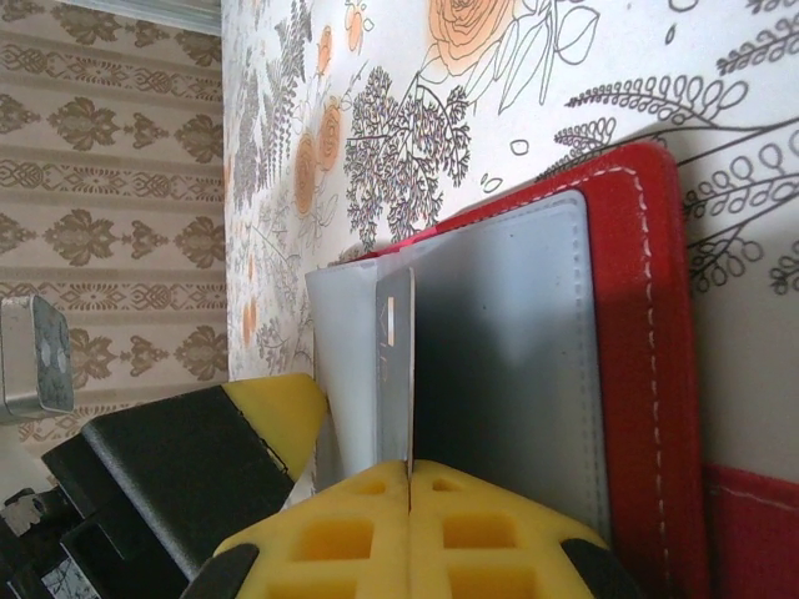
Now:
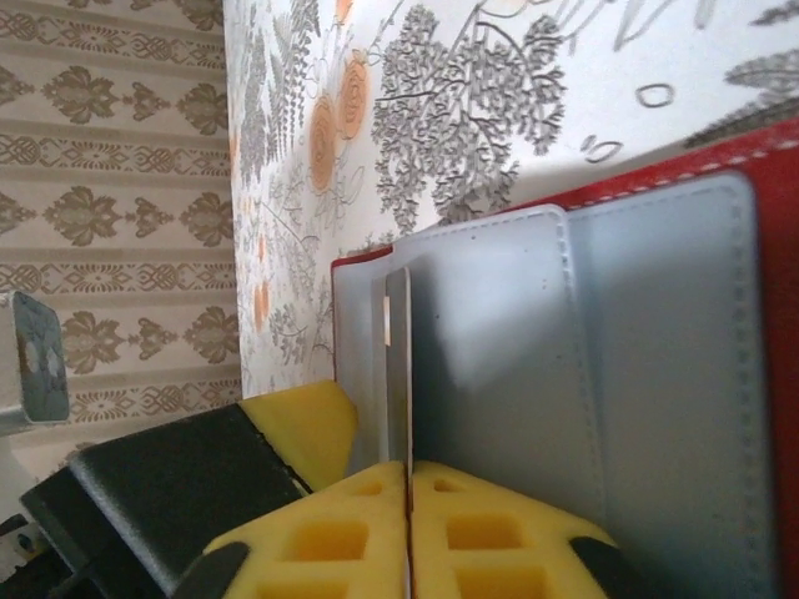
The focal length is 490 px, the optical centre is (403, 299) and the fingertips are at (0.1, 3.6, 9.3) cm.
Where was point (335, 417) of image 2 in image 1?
[307, 403]
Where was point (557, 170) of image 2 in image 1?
[466, 197]
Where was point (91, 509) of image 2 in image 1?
[100, 469]
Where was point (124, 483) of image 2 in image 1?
[128, 447]
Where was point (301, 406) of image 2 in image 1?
[276, 392]
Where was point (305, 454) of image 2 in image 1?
[278, 432]
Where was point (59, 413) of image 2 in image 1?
[66, 404]
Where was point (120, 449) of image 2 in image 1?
[125, 418]
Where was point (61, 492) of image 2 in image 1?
[75, 453]
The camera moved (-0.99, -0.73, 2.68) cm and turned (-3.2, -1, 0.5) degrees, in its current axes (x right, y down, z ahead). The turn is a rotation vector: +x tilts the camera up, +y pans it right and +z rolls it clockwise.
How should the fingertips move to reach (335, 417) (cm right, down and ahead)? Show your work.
Match in image 1: (307, 403)
Lens distortion: small
With the camera's turn undone = (307, 403) rotated by (3.2, 1, -0.5) degrees = (318, 375)
Shift in y = 375 - 417 = -42 px
Pixels from centre = 375 - 299 = 76 px
Depth = (focal length * move down - pixels from centre * move ahead) / shift = (490 * (-0.73) - 76 * 2.68) / (-42) = (-357.7 - 203.68) / (-42) = -561.38 / (-42) = 13.4 cm
Right of the camera = (x - centre x) * depth / focal length = (335 - 403) * 13.4 / 490 = -1.9 cm
Down from the camera = (y - centre y) * depth / focal length = (417 - 299) * 13.4 / 490 = 3.2 cm
From the fingertips = (right, down, depth) - fingertips = (-1.9, 3.2, 13.4) - (0.1, 3.6, 9.3) = (-2.0, -0.4, 4.1) cm
Would closing now pinch that exact spot? no
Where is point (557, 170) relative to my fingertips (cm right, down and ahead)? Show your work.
Match in image 1: (466, 197)
Lens distortion: small
With the camera's turn undone = (466, 197) rotated by (3.2, 1, -0.5) degrees = (475, 167)
Shift in x = 475 - 557 = -82 px
Pixels from centre = 475 - 403 = 72 px
Depth = (focal length * move right - pixels from centre * move ahead) / shift = (490 * (-0.99) - 72 * 2.68) / (-82) = (-485.1 - 192.96) / (-82) = -678.06 / (-82) = 8.3 cm
Right of the camera = (x - centre x) * depth / focal length = (557 - 403) * 8.3 / 490 = 2.6 cm
Down from the camera = (y - centre y) * depth / focal length = (170 - 299) * 8.3 / 490 = -2.2 cm
From the fingertips = (right, down, depth) - fingertips = (2.6, -2.2, 8.3) - (0.1, 3.6, 9.3) = (2.5, -5.8, -1.0) cm
Would closing now pinch that exact spot? no
